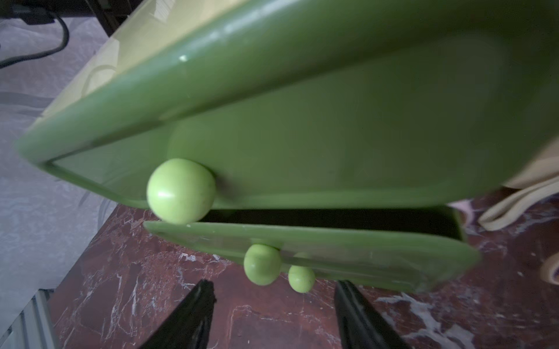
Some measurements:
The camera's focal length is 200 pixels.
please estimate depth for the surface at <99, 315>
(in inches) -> around 12.9 in
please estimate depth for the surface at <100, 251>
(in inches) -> around 16.7 in
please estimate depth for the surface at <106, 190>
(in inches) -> around 4.8 in
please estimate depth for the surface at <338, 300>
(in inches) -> around 3.7 in
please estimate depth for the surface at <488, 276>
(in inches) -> around 6.3 in
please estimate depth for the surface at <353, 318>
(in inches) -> around 2.9 in
